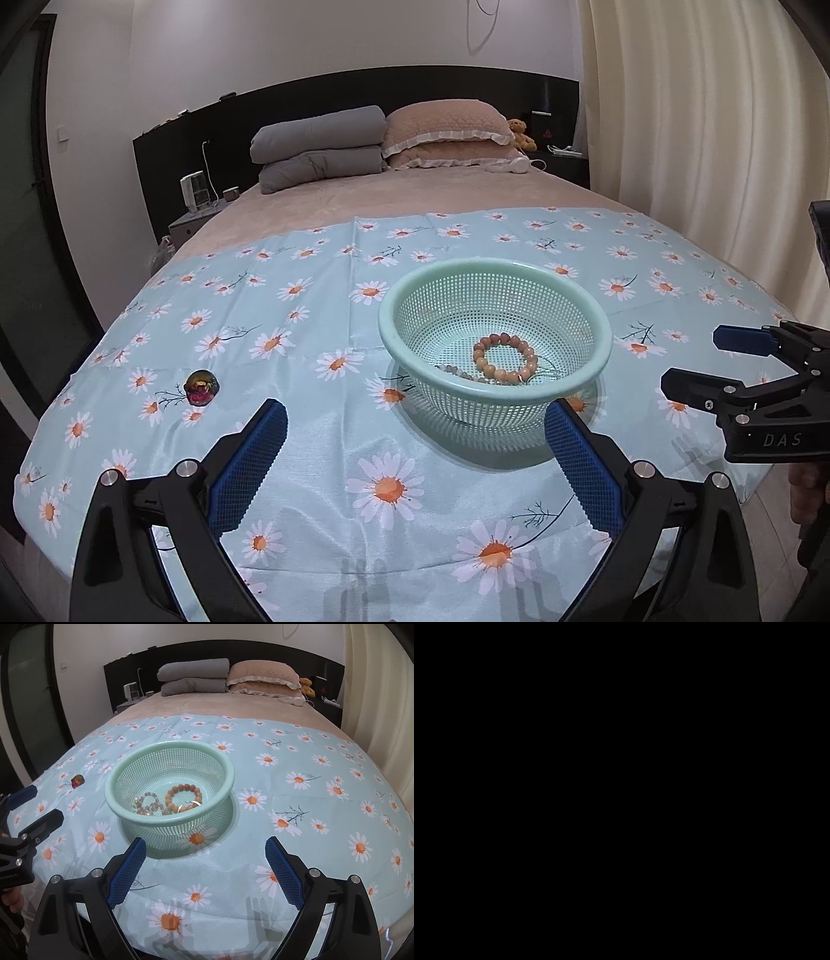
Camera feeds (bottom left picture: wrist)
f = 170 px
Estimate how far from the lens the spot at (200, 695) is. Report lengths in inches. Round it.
It's roughly 45 inches from the lens.
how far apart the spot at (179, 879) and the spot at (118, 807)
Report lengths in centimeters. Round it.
Best guess: 13 centimeters.
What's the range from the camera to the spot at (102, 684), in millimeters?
That's 1576 millimeters.
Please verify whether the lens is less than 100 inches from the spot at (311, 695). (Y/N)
Y
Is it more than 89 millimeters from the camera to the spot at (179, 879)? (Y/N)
Y
